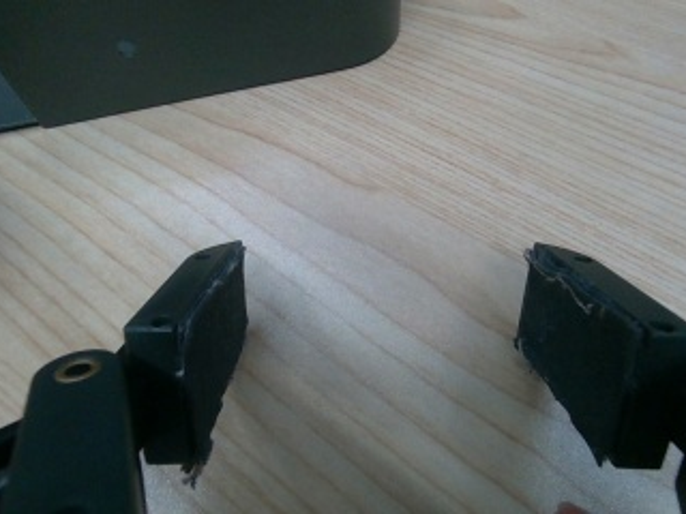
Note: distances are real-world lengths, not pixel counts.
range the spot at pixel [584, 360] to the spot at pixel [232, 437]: 6.7 cm.
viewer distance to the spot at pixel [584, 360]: 7.2 cm.
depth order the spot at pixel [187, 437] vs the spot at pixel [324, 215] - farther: The spot at pixel [324, 215].
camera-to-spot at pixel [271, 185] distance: 12.6 cm.
